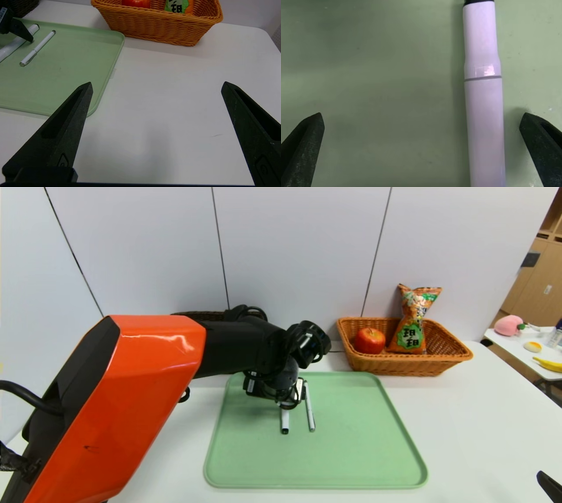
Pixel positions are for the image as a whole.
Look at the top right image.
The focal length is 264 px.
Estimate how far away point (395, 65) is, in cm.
12.5
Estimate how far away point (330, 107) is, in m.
0.134
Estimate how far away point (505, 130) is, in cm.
12.4
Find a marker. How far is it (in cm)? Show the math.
Location: (483, 125)
Edges: (467, 131), (503, 129)
Size in pixels = sqrt((503 - 467)^2 + (131 - 129)^2) = 36 px
Actual size: about 1.5 cm
Distance from the camera = focal length * actual size / size in pixels = 264 * 1.5 / 36 = 11.0 cm
